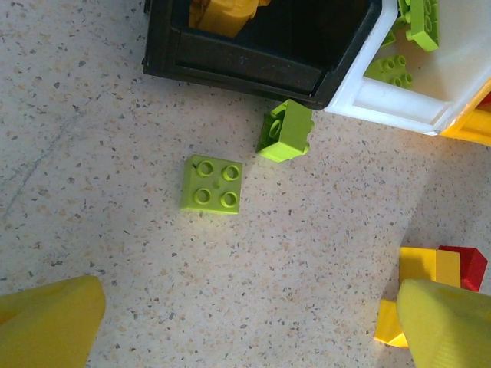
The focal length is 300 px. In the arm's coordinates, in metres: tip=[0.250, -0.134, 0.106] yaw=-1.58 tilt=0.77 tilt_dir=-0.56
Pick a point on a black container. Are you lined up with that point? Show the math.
Black container: pixel (304, 31)
Spot straight below the gripper: (177, 263)
Error right in the picture: about 0.081 m
Error up in the picture: about 0.163 m
Picture right, in the arm's axes = (cos(yaw), sin(yaw)) = (cos(-1.58), sin(-1.58)) = (-0.009, -1.000)
Picture up, in the arm's axes = (-sin(yaw), cos(yaw)) = (1.000, -0.009)
Move = error right * picture right + error up * picture up = 0.081 * (-0.009, -1.000) + 0.163 * (1.000, -0.009) = (0.162, -0.082) m
Target = tip + move = (0.250, -0.134) + (0.162, -0.082) = (0.412, -0.216) m
Length of the move = sqrt(0.162^2 + (-0.082)^2) = 0.182 m
Lined up (within 0.02 m)? 0.182 >= 0.02, so no
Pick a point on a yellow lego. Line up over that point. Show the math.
Yellow lego: pixel (433, 264)
Spot straight below the gripper: (177, 263)
Error right in the picture: about 0.193 m
Error up in the picture: about -0.007 m
Picture right, in the arm's axes = (cos(yaw), sin(yaw)) = (cos(-1.58), sin(-1.58)) = (-0.009, -1.000)
Picture up, in the arm's axes = (-sin(yaw), cos(yaw)) = (1.000, -0.009)
Move = error right * picture right + error up * picture up = 0.193 * (-0.009, -1.000) + (-0.007) * (1.000, -0.009) = (-0.009, -0.193) m
Target = tip + move = (0.250, -0.134) + (-0.009, -0.193) = (0.241, -0.327) m
Length of the move = sqrt((-0.009)^2 + (-0.193)^2) = 0.193 m
Lined up already (within 0.02 m)? 0.193 >= 0.02, so no
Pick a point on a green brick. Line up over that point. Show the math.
Green brick: pixel (212, 182)
Spot straight below the gripper: (177, 263)
Error right in the picture: about 0.014 m
Error up in the picture: about 0.047 m
Picture right, in the arm's axes = (cos(yaw), sin(yaw)) = (cos(-1.58), sin(-1.58)) = (-0.009, -1.000)
Picture up, in the arm's axes = (-sin(yaw), cos(yaw)) = (1.000, -0.009)
Move = error right * picture right + error up * picture up = 0.014 * (-0.009, -1.000) + 0.047 * (1.000, -0.009) = (0.047, -0.014) m
Target = tip + move = (0.250, -0.134) + (0.047, -0.014) = (0.297, -0.148) m
Length of the move = sqrt(0.047^2 + (-0.014)^2) = 0.049 m
Lined up already (within 0.02 m)? 0.049 >= 0.02, so no
